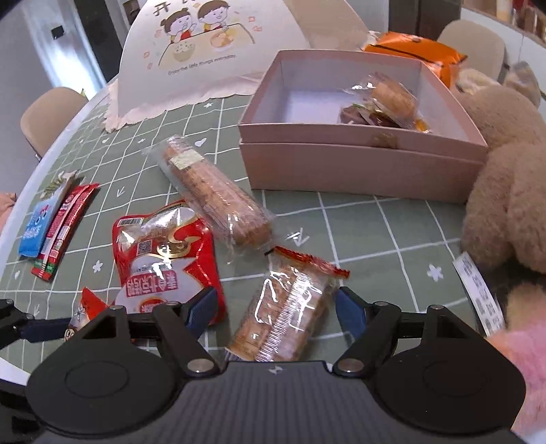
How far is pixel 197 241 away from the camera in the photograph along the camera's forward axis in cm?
18.6

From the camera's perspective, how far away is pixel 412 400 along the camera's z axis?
0.041 meters

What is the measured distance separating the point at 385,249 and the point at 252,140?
0.416ft

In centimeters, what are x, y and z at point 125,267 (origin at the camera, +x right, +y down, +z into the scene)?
(-12.0, 3.0, 17.7)

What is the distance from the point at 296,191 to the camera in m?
0.217

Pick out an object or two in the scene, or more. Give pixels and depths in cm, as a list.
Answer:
- cracker pack (290,307): 14.1 cm
- pink box (358,164): 18.0 cm

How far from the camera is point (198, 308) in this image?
0.336ft

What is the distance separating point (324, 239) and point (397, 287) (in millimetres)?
65

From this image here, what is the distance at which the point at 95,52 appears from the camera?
1.997 meters

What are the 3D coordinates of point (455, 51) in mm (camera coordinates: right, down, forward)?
(250, -248, 218)

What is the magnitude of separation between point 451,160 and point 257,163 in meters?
0.153

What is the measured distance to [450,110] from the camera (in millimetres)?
190

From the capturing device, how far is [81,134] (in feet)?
1.327

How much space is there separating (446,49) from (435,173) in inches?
9.53

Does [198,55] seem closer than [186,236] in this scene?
No

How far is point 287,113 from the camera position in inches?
11.42

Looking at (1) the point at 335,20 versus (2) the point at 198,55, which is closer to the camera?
(2) the point at 198,55

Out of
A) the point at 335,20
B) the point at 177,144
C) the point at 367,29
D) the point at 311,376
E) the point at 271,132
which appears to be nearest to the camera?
the point at 311,376
